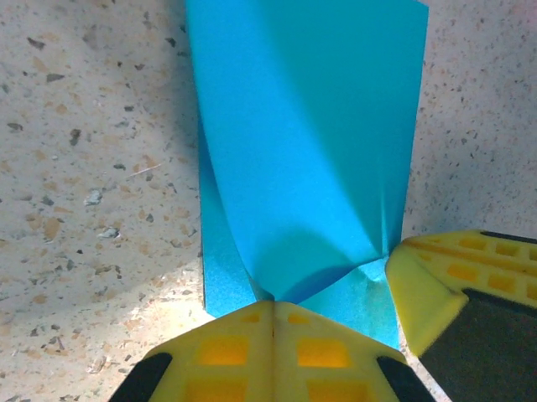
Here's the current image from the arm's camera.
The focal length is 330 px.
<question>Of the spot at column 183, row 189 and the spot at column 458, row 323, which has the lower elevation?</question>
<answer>The spot at column 183, row 189</answer>
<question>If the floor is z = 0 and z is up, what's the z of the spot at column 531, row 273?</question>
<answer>5.1 centimeters</answer>
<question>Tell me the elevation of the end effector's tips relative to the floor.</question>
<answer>2.7 centimeters</answer>
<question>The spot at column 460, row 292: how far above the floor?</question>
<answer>4.3 centimeters</answer>
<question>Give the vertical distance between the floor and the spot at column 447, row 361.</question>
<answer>4.4 centimeters</answer>
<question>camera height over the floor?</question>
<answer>9.7 centimeters</answer>
